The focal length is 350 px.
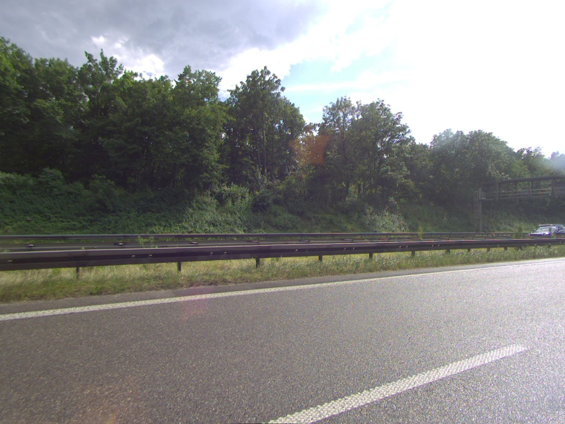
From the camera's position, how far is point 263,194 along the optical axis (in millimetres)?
38877

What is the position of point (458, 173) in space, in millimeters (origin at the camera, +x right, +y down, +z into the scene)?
(29450, -6218, 59721)

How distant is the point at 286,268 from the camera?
8.48 meters

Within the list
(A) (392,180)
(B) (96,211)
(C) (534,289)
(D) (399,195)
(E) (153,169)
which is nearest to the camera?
(C) (534,289)

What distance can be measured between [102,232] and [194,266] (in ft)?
64.9

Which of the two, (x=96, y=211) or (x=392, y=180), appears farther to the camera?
(x=392, y=180)

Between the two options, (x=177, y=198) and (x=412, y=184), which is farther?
(x=412, y=184)

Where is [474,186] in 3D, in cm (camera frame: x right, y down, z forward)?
(3200, -416, 5946)

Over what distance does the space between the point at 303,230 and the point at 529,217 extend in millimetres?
63314

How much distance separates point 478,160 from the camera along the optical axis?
188 ft

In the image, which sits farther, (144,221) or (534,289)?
(144,221)

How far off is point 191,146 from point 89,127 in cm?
1399

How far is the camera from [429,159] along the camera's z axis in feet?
212

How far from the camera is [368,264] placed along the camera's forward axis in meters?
9.70

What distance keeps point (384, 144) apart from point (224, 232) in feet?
93.6

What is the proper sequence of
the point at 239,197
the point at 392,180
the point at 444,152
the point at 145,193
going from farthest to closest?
the point at 444,152, the point at 392,180, the point at 239,197, the point at 145,193

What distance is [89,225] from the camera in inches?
1077

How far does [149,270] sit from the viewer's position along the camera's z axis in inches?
299

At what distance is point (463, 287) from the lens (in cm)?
769

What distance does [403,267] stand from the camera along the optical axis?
33.9 ft

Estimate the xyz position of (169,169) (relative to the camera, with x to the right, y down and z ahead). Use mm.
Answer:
(-15737, -5665, 47915)

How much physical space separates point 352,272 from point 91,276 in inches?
240

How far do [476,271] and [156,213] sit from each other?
89.5ft
